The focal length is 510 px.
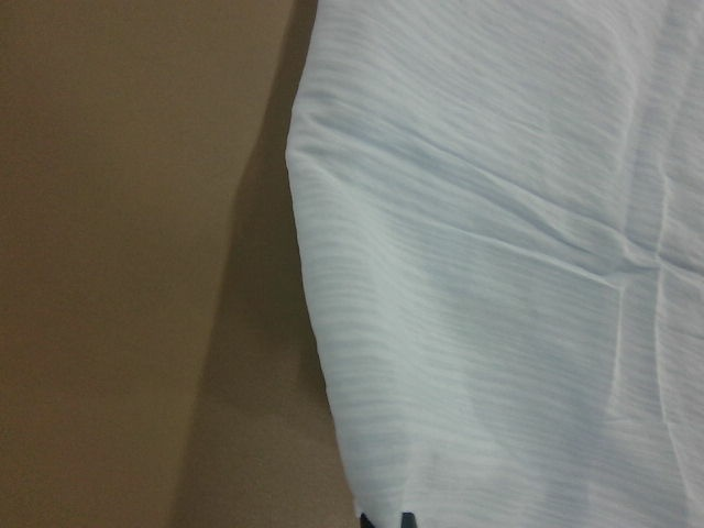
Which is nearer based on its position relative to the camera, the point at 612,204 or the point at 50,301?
the point at 50,301

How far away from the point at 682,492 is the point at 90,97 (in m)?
0.33

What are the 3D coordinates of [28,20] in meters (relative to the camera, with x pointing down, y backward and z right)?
(-0.083, -0.170, -0.109)

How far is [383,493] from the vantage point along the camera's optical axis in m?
0.14

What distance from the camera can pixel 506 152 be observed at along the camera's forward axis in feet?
0.74

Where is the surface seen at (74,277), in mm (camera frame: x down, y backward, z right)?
(4, -177, -96)

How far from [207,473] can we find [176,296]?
0.222 ft

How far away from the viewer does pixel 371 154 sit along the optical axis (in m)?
0.20

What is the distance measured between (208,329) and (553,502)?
177 mm

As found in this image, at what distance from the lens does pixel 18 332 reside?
0.17 metres

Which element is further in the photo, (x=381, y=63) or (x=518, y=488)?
(x=518, y=488)

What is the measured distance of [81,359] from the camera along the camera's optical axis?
17.8 cm

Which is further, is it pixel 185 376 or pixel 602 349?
pixel 602 349

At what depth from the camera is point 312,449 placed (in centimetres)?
20.4

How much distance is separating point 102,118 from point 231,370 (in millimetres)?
101

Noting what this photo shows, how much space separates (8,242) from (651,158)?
279 mm

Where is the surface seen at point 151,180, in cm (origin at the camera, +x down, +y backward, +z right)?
(-3.1, -18.3, -7.2)

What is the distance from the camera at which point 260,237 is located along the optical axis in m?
0.20

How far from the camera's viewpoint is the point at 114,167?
0.589 feet

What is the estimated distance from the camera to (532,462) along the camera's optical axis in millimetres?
234

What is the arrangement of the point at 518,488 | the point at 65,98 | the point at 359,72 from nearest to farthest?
the point at 65,98 → the point at 359,72 → the point at 518,488

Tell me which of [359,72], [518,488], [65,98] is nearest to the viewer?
[65,98]

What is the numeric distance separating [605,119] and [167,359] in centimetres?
22.2
